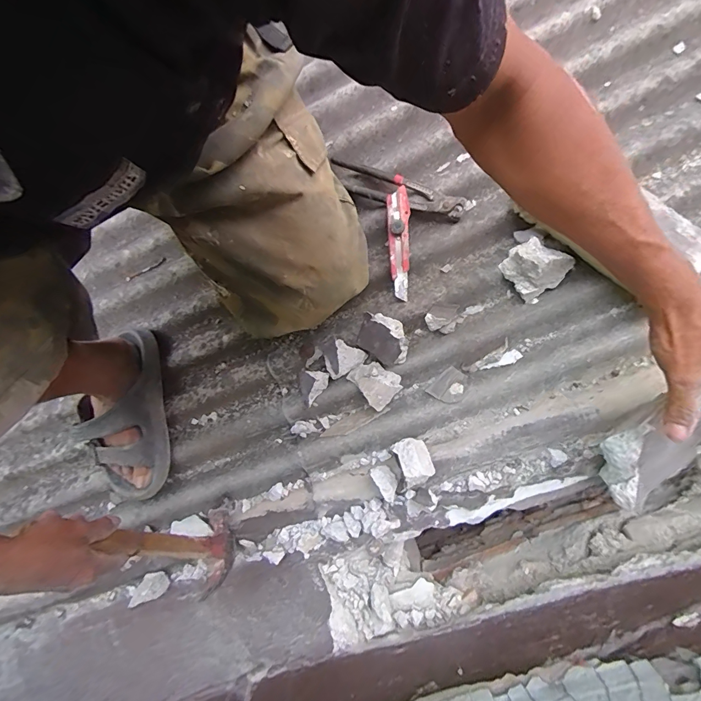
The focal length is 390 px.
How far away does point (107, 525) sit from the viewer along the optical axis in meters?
0.453

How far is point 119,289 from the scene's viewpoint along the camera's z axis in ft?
2.343

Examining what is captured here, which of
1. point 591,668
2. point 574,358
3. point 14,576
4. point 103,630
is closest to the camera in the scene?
point 591,668

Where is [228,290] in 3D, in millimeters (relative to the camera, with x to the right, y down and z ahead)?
(-174, -86, 550)

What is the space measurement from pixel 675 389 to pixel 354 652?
482mm

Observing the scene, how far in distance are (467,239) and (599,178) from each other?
0.280 meters

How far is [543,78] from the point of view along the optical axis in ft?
0.902

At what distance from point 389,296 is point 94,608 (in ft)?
2.377

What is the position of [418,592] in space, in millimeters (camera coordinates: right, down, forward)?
(94, 334, 533)

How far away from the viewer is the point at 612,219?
0.306 metres

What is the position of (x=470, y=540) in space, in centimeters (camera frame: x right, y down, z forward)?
(21.5, 34.1, 69.2)

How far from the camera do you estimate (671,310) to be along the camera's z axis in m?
0.319

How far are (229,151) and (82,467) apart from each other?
62.6cm

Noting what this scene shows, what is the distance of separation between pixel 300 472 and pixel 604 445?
16.08 inches

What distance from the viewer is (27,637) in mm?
684

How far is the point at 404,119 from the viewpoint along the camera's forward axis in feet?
1.987

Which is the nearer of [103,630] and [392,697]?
[392,697]

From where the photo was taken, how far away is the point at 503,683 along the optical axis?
34.2cm

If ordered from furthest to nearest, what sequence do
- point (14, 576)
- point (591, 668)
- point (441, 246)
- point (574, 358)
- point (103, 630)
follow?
point (103, 630) → point (441, 246) → point (574, 358) → point (14, 576) → point (591, 668)

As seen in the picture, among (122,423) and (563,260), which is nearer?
(563,260)

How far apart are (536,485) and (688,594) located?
0.169 metres

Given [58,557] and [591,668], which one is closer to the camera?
[591,668]

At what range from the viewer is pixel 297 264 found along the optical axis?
47.1 cm
